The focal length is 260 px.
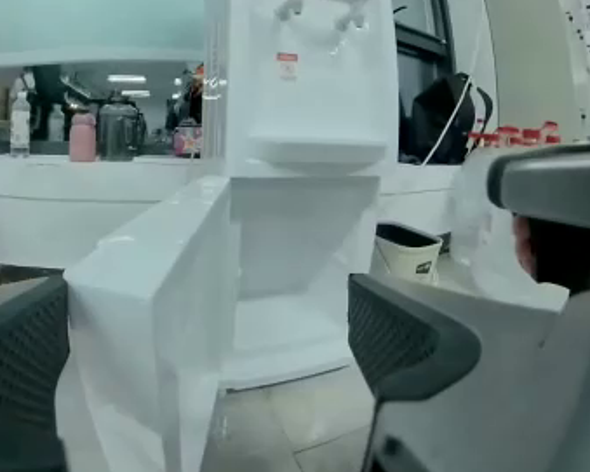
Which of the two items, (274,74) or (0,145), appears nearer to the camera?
(274,74)

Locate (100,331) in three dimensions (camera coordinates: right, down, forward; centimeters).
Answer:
(-6.5, 3.9, 7.9)

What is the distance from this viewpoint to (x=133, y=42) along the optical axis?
2.120 feet

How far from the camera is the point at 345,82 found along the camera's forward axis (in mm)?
383

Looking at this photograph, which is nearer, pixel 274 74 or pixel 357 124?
pixel 274 74

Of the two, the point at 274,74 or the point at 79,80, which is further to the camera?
the point at 79,80

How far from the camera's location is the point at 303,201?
1.403ft

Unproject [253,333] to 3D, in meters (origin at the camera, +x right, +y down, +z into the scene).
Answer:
(-0.073, 0.190, 0.519)

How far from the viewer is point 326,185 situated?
43.2cm

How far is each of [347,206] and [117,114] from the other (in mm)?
649

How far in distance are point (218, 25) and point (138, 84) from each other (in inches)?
27.14

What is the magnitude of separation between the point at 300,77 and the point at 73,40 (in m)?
0.922

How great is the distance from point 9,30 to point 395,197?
160.0cm

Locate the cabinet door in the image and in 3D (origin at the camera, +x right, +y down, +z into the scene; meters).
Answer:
[134,310], at (-0.051, 0.028, 0.079)

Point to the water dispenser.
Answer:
[301,117]

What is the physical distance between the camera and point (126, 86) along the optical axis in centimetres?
73.8

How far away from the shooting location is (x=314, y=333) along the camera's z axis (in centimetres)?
57.4

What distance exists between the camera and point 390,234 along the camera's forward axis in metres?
0.919

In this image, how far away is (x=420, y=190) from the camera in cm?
100.8
